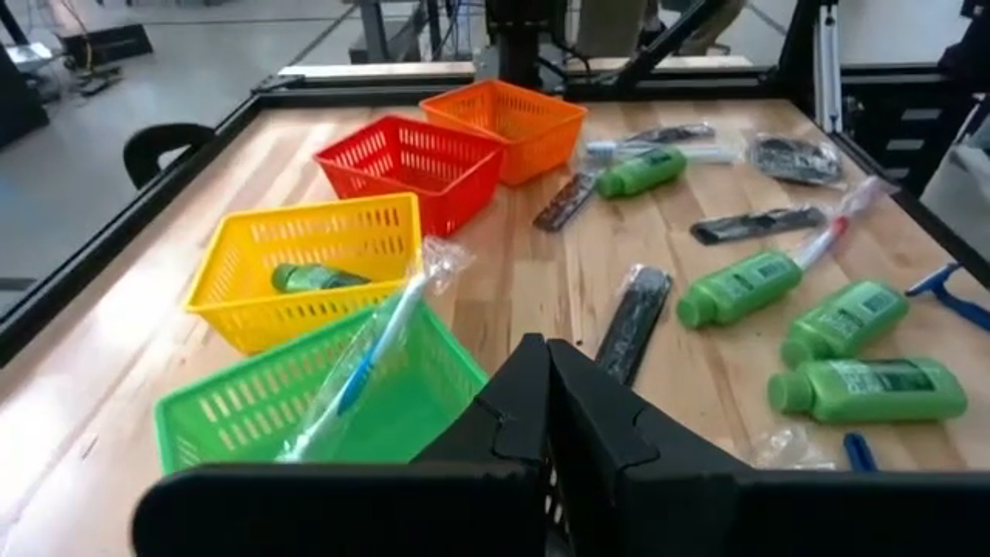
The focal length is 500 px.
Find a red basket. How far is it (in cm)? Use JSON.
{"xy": [407, 155], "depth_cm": 57.8}
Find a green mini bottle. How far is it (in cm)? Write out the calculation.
Location: (860, 311)
Opposite edges: (823, 300), (859, 350)
Apparent size = √((859 − 823)² + (350 − 300)²) = 62 px
Actual size ≈ 4.1 cm
Depth = focal length × actual size / apparent size = 500 × 4.1 / 62 = 33.1 cm
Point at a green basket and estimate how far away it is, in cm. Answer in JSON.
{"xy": [228, 418], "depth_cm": 29.1}
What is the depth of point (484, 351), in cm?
37.4
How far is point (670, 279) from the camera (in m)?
0.42
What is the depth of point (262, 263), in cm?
42.7
